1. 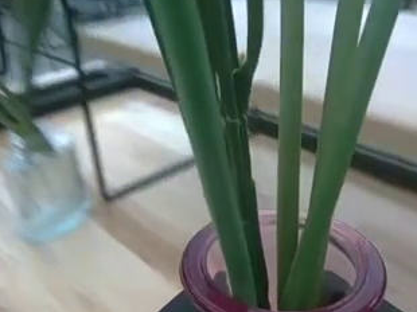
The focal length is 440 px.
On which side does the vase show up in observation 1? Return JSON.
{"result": "left"}
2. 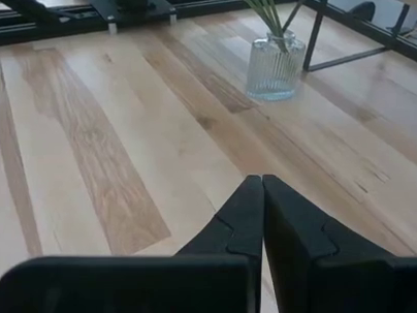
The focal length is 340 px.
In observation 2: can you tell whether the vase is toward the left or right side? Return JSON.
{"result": "right"}
